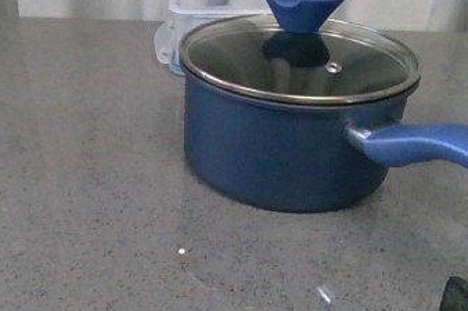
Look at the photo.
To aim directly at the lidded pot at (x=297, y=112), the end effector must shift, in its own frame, down.
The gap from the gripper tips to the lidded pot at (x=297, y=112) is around 26 cm.
